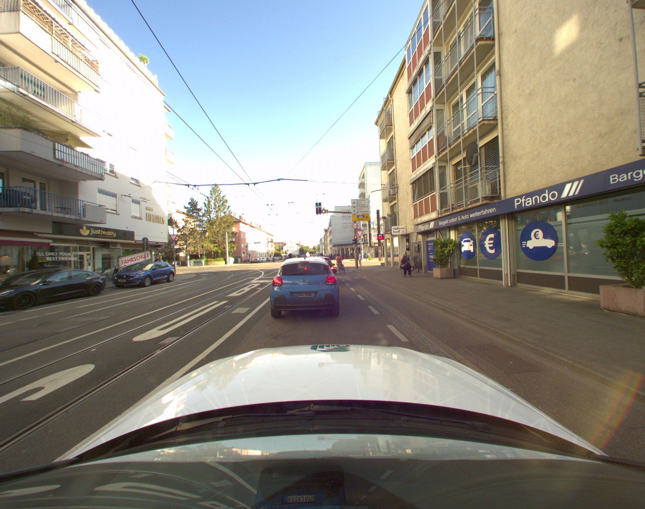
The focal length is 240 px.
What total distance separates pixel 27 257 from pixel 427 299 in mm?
19939

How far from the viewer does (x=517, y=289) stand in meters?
7.41

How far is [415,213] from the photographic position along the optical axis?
47.2ft

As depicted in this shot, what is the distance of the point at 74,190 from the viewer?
15291 millimetres

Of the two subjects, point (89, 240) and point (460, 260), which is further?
point (89, 240)

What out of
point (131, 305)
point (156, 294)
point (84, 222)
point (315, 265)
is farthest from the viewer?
point (84, 222)

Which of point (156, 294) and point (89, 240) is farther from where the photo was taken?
point (89, 240)

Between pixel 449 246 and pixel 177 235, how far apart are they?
24.7 meters

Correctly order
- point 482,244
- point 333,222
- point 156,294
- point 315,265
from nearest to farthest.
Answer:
point 315,265 < point 482,244 < point 156,294 < point 333,222

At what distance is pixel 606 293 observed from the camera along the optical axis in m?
4.78

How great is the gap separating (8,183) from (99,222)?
153 inches

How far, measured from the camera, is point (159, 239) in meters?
23.0

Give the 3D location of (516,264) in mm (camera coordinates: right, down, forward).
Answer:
(6296, 368, 8005)

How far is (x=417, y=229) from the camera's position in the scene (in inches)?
566

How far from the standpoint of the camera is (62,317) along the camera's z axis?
23.0 ft

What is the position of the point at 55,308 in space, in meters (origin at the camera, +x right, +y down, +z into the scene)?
(-10.00, 2.03, 8.89)

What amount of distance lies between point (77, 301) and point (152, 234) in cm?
1296

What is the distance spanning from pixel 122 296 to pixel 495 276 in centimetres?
1605

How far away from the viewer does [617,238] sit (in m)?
4.55

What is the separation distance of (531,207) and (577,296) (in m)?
2.61

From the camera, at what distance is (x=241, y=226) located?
71182 millimetres

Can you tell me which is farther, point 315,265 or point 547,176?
point 547,176

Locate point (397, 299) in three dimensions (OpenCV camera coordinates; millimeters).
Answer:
(2277, 1490, 7835)
